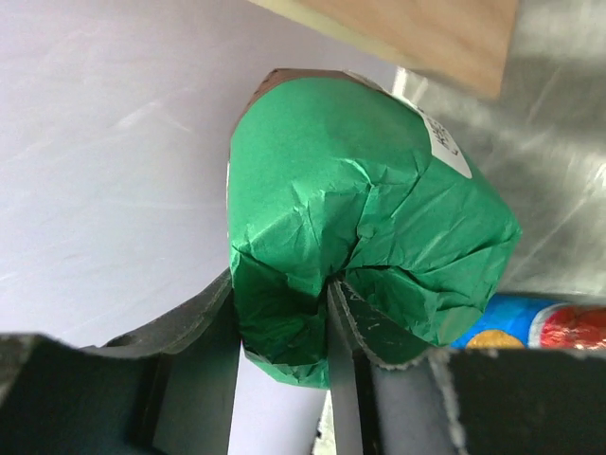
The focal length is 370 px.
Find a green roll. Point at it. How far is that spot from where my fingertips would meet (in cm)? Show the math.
Where the fingertips would meet: pixel (287, 274), depth ≈ 14.9 cm
Green roll: pixel (352, 187), depth ≈ 11.3 cm
Forward = object depth − fingertip depth = 11.3 − 14.9 = -3.6 cm
Right of the fingertips ≈ 2.1 cm
Down from the fingertips ≈ -3.1 cm
Distance = √(forward² + right² + down²) = √((-3.6)² + 2.1² + (-3.1)²) = 5.2 cm
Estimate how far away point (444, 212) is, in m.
0.12
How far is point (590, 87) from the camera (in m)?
0.18
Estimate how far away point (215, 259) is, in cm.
26.4
